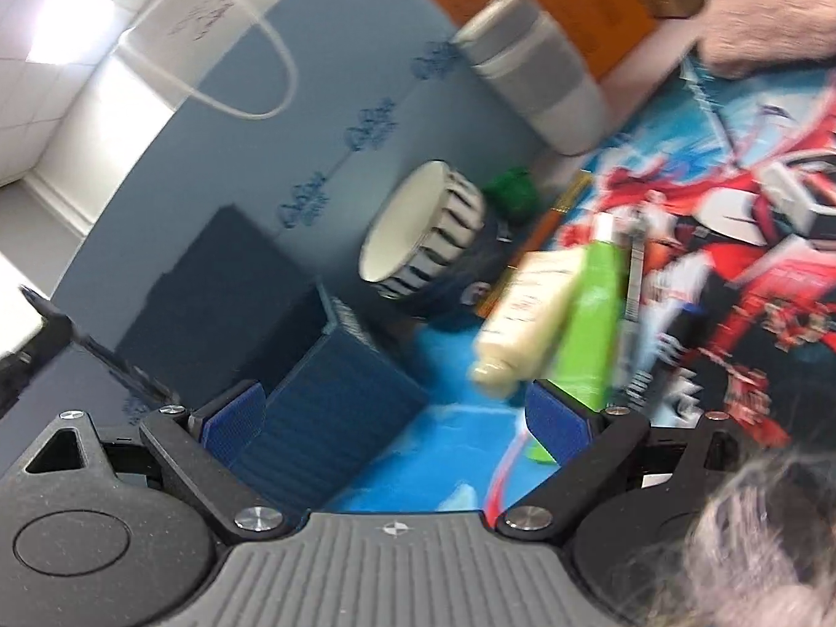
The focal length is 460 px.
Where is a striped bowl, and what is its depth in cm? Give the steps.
Position in the image: (422, 231)
Edges: (374, 288), (466, 178)
Size in the image = √((466 - 374)² + (288 - 178)²) = 143 px
Real size ≈ 10.3 cm
Depth = focal length × real size / size in the image = 460 × 10.3 / 143 = 33.1 cm
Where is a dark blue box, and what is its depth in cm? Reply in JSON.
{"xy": [336, 391], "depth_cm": 29.7}
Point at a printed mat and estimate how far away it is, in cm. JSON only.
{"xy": [779, 237], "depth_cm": 17.6}
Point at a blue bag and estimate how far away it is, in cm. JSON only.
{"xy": [348, 53], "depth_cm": 35.5}
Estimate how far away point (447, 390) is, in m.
0.314
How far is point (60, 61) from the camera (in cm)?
244.7
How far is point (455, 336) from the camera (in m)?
0.348
